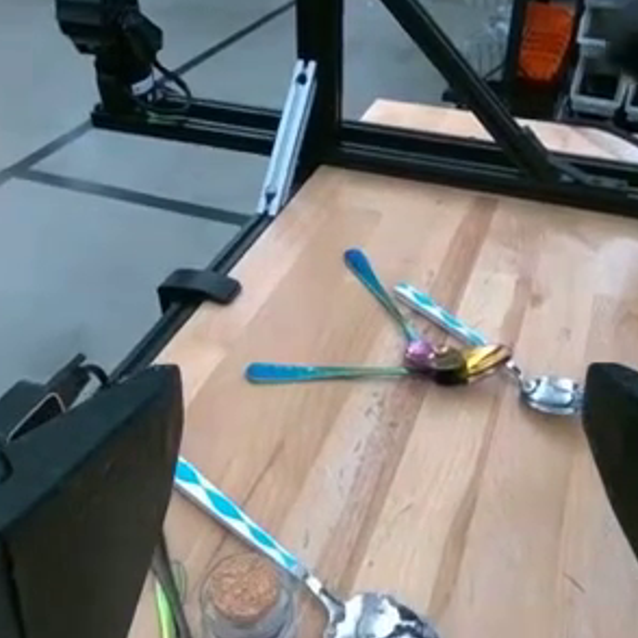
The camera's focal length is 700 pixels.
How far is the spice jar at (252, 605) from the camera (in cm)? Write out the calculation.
Real size ≈ 3.9 cm
Endpoints: (200, 605), (294, 605)
Size in pixels = 294 - 200 = 94 px
Distance = focal length × real size / size in pixels = 700 × 3.9 / 94 = 29.0 cm
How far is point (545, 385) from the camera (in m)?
0.447
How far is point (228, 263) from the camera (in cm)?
57.9
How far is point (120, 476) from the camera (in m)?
0.082
